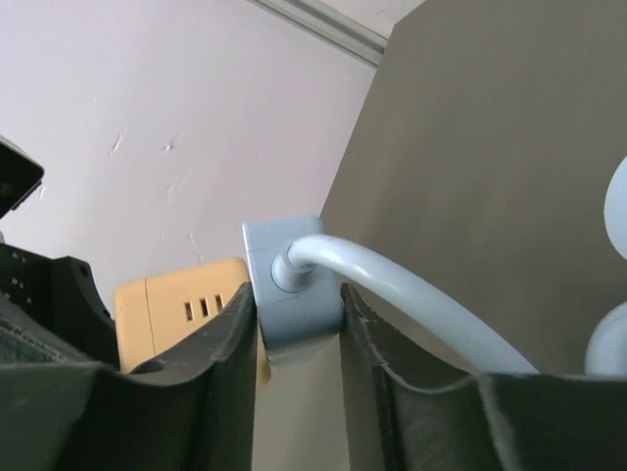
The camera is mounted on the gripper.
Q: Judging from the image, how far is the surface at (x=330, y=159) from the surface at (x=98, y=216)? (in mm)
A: 304
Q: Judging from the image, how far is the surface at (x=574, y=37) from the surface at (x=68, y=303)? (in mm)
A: 299
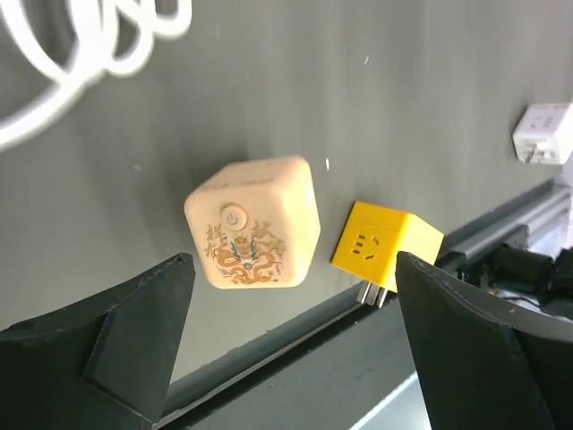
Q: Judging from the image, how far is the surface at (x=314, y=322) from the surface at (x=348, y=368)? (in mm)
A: 71
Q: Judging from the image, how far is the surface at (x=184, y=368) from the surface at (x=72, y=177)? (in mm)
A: 142
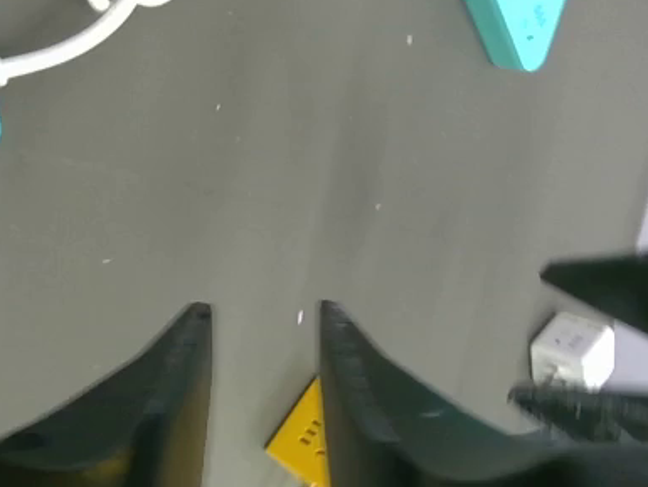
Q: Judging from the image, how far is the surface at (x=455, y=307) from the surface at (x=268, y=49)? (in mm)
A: 286
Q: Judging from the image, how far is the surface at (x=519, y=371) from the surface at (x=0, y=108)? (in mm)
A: 548
